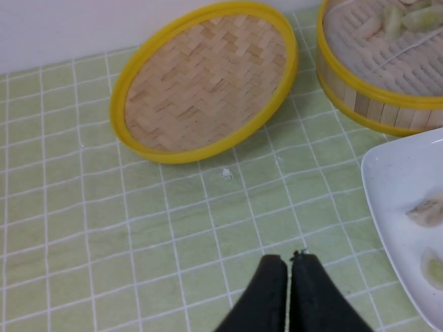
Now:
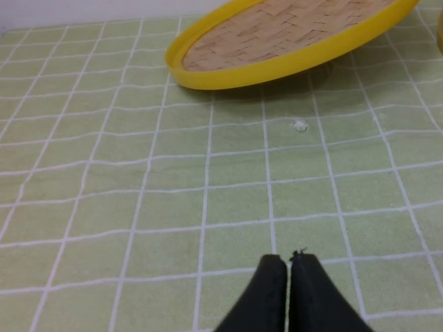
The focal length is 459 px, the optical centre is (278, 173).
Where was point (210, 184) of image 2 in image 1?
[175, 237]
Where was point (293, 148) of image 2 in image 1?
[224, 197]
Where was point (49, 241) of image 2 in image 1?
[83, 300]
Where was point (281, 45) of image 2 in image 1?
[199, 95]
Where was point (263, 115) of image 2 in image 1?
[199, 167]
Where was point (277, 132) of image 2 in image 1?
[211, 182]
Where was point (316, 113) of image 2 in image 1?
[236, 159]
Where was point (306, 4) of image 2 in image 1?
[212, 44]
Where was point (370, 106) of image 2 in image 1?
[272, 148]
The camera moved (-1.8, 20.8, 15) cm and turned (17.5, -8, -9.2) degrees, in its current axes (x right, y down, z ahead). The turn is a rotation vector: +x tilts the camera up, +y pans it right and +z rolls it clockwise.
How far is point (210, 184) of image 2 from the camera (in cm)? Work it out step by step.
Same point in image 1: (175, 237)
Lens distortion: small
With the camera's turn undone = (175, 237) rotated by (-17.5, 8, 9.2) degrees = (214, 373)
Parallax in y = 373 - 184 = 189 px
Pixels from centre = 373 - 173 = 200 px
Depth = (focal length * move down - pixels from centre * move ahead) / parallax = (459 * 20.8 - 200 * 15) / 189 = (9547.2 - 3000) / 189 = 6547.2 / 189 = 34.6 cm
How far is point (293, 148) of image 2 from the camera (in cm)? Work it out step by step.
Same point in image 1: (224, 197)
Lens distortion: small
With the camera's turn undone = (224, 197) rotated by (-17.5, 8, 9.2) degrees = (272, 339)
Parallax in y = 339 - 148 = 191 px
Pixels from centre = 339 - 173 = 166 px
Depth = (focal length * move down - pixels from centre * move ahead) / parallax = (459 * 20.8 - 166 * 15) / 191 = (9547.2 - 2490) / 191 = 7057.2 / 191 = 36.9 cm
